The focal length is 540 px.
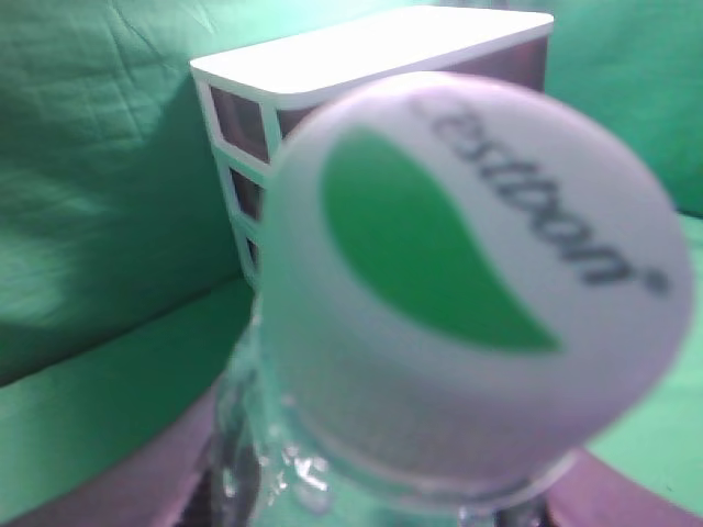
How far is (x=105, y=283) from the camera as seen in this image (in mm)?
653

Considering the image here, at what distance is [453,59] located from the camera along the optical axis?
1.706 feet

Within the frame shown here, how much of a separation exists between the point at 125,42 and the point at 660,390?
629 mm

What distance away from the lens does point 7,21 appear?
50.1 cm

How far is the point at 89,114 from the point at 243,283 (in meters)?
0.284

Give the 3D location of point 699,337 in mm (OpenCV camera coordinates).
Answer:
(353, 94, 555)

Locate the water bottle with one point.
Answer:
[461,286]

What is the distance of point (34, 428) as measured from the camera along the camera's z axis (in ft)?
1.820

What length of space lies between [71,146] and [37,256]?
0.128m

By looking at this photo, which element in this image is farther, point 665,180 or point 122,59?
point 665,180

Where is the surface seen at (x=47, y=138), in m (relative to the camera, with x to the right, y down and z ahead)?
(-0.315, -0.110, 0.565)

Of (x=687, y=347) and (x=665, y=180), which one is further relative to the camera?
(x=665, y=180)

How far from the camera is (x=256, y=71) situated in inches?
20.83

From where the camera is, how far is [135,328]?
68.2 cm

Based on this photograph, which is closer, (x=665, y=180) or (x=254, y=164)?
(x=254, y=164)

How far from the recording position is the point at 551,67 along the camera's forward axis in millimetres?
812

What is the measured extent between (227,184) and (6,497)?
0.386 m

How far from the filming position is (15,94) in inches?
20.84
